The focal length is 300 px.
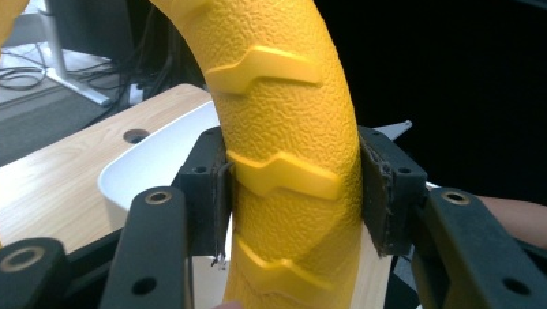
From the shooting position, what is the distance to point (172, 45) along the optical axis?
162.6 cm

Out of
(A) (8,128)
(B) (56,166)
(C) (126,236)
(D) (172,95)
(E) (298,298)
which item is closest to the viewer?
(C) (126,236)

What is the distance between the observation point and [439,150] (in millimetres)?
1329

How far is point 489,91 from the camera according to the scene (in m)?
1.134

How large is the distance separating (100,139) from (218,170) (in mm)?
570

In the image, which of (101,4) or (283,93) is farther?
(101,4)

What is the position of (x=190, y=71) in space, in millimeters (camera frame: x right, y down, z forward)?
(-482, -483, 1711)

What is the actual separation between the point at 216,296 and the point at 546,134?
1.419m

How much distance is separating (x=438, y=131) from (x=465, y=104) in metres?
0.151

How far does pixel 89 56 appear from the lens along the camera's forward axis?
2107mm

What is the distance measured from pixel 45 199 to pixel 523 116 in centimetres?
149.7

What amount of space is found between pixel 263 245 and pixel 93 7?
2101mm

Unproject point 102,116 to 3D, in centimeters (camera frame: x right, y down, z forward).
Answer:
(-95.2, -21.4, 163.8)

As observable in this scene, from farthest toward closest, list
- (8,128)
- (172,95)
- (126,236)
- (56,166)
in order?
(8,128) > (172,95) > (56,166) > (126,236)

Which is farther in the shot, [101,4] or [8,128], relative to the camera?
[101,4]

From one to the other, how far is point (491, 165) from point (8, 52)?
9.155 feet

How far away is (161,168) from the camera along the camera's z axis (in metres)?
0.401

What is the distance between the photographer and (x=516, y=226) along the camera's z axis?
18.22 inches

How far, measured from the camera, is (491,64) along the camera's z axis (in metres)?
1.080

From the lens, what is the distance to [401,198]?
7.7 cm

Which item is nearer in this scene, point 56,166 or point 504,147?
point 56,166

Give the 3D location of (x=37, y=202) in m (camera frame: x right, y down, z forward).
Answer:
(-0.344, 0.070, 0.426)

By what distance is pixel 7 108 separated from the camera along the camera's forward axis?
4.948 ft
